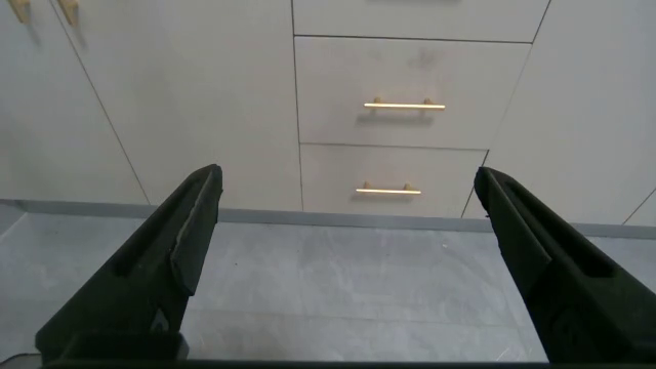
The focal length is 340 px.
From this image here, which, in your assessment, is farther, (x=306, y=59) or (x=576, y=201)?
(x=576, y=201)

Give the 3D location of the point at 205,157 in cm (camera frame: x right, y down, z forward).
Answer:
(-28.4, -6.1, 78.9)

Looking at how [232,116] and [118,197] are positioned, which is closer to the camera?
[232,116]

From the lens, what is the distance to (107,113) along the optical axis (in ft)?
2.343

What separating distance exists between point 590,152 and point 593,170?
6.6 cm

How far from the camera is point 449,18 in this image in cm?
55.9

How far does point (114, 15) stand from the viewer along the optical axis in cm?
57.4

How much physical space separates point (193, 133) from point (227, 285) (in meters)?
0.368

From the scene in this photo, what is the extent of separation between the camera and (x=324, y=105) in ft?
2.232

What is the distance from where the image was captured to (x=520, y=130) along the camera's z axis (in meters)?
0.708

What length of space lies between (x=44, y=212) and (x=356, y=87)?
3.155ft

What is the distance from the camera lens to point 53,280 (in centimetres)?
81.2

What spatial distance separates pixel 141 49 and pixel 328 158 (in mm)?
425

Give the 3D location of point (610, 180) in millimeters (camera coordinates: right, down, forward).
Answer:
(686, -6, 800)

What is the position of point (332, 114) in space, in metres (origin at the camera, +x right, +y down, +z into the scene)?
(0.014, -0.143, 0.695)

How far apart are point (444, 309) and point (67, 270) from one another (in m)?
0.925

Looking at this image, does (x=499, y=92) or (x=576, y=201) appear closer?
(x=499, y=92)

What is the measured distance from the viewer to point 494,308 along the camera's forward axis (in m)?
0.774

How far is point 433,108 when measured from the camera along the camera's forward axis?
660 mm

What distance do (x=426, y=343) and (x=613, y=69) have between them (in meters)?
0.645

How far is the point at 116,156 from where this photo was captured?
799mm
